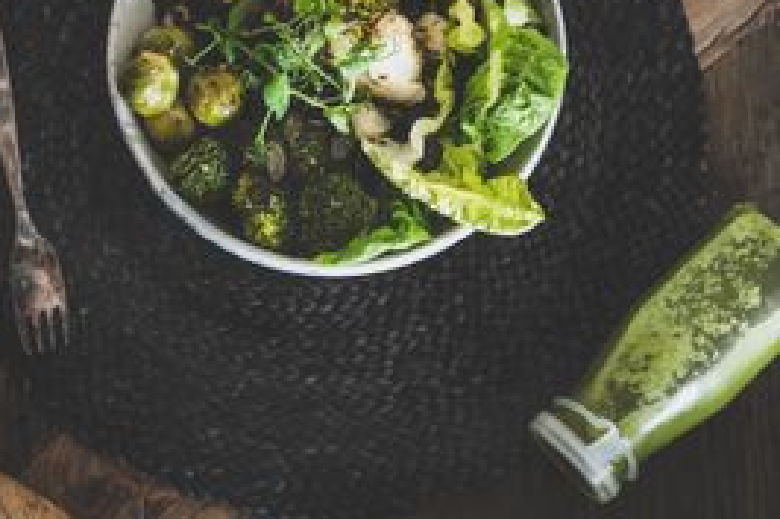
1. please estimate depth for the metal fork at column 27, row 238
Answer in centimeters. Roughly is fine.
98
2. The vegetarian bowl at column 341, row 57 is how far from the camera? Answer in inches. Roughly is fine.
38
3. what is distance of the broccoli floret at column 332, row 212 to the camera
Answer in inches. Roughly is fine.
38
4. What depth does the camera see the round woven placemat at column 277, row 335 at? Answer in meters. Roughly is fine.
0.98
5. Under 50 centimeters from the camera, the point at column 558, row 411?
No.
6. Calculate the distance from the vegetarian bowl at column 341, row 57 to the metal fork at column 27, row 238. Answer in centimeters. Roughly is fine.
17
